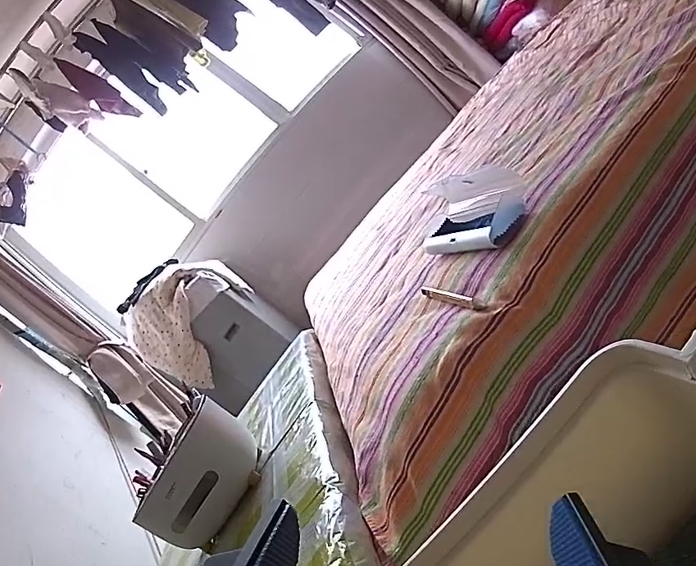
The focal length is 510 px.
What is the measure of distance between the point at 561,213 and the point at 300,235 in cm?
254.7

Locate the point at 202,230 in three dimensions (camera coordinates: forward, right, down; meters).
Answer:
(2.809, -0.831, -0.320)

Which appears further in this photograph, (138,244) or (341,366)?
(138,244)

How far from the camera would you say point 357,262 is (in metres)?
1.110

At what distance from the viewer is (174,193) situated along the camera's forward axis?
281.7 cm

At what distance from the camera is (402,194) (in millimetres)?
1260

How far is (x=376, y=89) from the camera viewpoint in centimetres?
286.9

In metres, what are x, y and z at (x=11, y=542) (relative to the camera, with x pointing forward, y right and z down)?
(0.865, -0.814, 0.535)

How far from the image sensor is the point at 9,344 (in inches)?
62.35

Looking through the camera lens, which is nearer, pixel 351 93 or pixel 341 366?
pixel 341 366

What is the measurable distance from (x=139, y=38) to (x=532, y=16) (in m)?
1.890

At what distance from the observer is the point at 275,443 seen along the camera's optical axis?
688mm

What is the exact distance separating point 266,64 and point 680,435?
3.081m

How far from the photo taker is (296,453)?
567 mm

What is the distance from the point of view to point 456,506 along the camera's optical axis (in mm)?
331

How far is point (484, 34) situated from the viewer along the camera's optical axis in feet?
8.412

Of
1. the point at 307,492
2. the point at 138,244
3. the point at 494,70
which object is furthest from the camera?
the point at 138,244

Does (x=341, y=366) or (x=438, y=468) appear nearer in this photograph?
(x=438, y=468)

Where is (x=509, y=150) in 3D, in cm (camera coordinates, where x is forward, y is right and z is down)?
(66.3, 21.6, -19.1)

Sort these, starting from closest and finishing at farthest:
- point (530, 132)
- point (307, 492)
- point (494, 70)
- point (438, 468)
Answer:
1. point (438, 468)
2. point (307, 492)
3. point (530, 132)
4. point (494, 70)

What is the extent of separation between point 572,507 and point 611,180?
0.349 m

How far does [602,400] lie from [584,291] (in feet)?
0.500

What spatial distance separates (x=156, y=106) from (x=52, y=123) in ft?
1.850
